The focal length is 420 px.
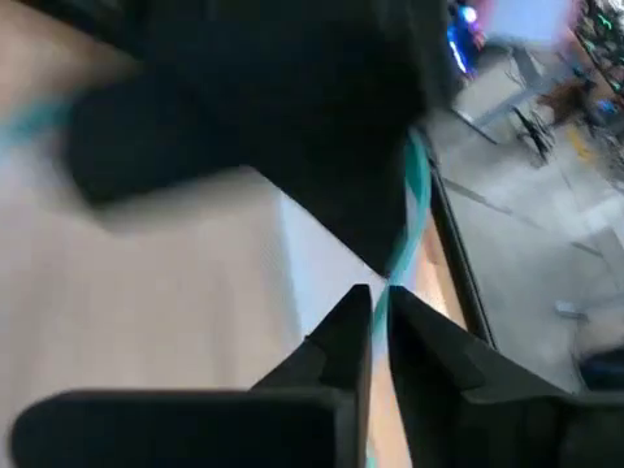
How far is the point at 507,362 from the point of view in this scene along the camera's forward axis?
0.064m

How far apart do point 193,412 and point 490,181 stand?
10.704ft

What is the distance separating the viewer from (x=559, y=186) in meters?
4.024

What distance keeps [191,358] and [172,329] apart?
20 millimetres

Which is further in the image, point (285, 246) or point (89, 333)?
point (285, 246)

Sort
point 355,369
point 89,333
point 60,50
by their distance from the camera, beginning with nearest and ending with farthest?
point 355,369
point 89,333
point 60,50

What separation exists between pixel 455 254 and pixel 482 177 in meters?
2.682

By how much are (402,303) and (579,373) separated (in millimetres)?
3194

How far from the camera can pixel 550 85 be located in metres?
2.928

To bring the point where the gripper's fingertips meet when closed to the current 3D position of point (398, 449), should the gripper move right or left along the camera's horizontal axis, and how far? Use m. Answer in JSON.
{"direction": "right", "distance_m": 0.050}

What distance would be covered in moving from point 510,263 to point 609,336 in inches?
42.10

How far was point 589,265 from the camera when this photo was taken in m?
3.619

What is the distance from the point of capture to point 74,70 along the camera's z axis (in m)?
0.287

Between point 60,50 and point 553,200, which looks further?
point 553,200

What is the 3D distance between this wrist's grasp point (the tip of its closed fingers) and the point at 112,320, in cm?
17.9

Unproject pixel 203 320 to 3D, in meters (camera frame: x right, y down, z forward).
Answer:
(-0.067, 0.054, 0.267)

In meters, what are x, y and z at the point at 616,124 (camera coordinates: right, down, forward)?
(2.874, -1.036, 3.740)

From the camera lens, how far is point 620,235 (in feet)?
12.630

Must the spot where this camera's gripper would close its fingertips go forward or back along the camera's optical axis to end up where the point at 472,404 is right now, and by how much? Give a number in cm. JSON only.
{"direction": "back", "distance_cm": 5.5}

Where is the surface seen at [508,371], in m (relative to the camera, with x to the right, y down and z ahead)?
(0.030, 0.021, 0.061)

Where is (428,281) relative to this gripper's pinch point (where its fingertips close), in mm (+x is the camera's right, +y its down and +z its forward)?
(110, 33, 346)

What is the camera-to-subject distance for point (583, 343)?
2.825 meters

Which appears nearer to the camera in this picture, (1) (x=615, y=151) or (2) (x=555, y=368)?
(2) (x=555, y=368)

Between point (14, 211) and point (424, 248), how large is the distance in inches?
15.06

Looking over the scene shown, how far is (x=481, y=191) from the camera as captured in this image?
109.92 inches

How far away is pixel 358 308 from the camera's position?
0.287 ft

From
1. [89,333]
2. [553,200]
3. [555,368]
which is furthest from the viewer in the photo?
[553,200]
